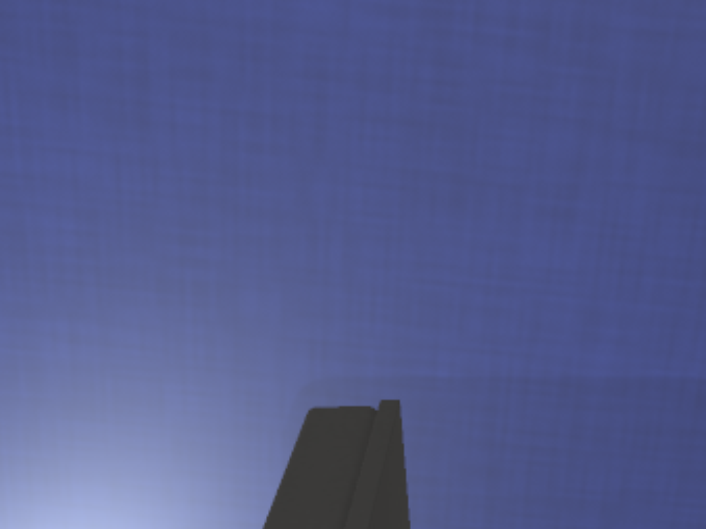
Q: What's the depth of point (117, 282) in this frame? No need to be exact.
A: around 19 centimetres
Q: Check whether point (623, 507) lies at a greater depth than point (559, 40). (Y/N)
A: Y
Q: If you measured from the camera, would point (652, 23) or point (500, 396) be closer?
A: point (652, 23)
